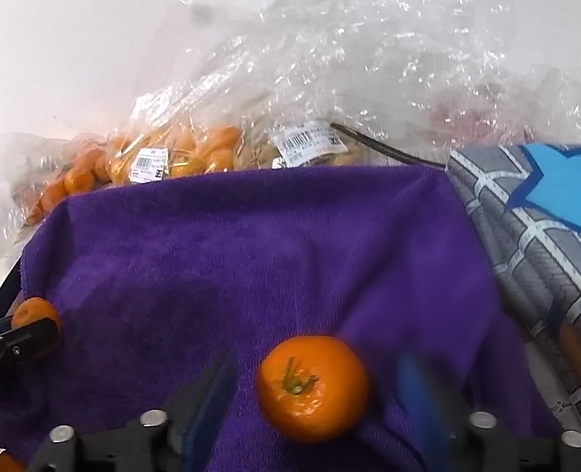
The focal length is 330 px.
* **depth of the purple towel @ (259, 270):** 19.6 centimetres
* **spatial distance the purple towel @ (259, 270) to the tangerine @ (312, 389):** 10.4 centimetres
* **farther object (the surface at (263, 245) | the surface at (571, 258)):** the surface at (263, 245)
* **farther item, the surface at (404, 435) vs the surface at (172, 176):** the surface at (172, 176)
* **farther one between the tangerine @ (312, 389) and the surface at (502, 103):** the surface at (502, 103)
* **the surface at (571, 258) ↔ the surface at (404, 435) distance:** 10.8 centimetres
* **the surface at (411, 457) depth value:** 9.9 centimetres
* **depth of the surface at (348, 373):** 10.4 centimetres
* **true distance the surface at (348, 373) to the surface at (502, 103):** 28.8 centimetres
